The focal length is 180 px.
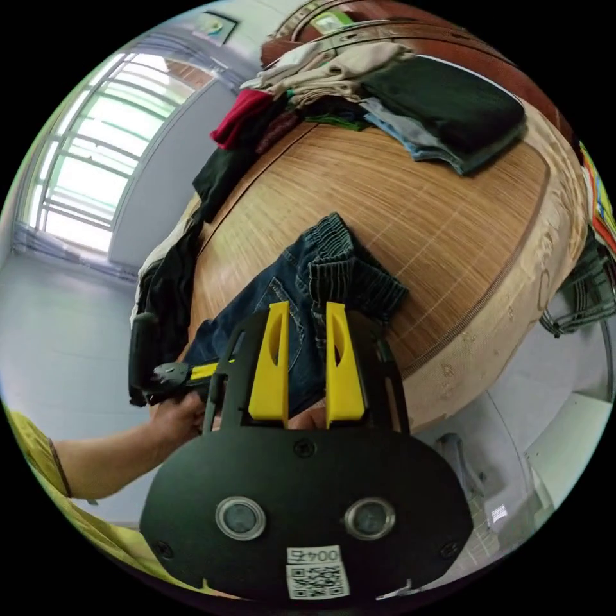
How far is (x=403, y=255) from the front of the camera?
0.667ft

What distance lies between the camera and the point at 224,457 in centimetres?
4.0

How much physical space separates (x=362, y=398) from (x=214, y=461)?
0.057 m

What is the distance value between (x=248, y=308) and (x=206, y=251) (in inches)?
14.89

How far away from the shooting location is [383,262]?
217 mm

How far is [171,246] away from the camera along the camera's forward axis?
21.96 inches

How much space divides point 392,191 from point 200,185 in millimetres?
779

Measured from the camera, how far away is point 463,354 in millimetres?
148

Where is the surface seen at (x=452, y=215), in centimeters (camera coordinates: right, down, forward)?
(18.9, -13.0, 17.1)

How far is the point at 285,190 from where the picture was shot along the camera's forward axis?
0.362 metres

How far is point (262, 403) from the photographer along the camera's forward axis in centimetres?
6.3

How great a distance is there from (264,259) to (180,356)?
48.1cm

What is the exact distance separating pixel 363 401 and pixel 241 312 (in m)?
0.307

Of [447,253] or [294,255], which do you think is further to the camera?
[294,255]

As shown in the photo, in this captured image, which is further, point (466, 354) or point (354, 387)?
point (466, 354)

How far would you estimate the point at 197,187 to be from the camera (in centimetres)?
56.6

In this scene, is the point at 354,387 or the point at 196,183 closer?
the point at 354,387

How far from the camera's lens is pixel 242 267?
39.1 centimetres

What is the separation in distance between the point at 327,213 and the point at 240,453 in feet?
1.074

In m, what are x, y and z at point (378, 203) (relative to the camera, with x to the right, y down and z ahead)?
(0.106, -0.169, 0.233)

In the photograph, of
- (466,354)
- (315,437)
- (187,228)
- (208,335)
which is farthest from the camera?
(187,228)

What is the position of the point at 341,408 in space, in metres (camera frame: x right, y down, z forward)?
(0.012, 0.036, 0.061)

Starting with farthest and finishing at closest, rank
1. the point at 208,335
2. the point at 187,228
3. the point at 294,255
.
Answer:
1. the point at 187,228
2. the point at 208,335
3. the point at 294,255
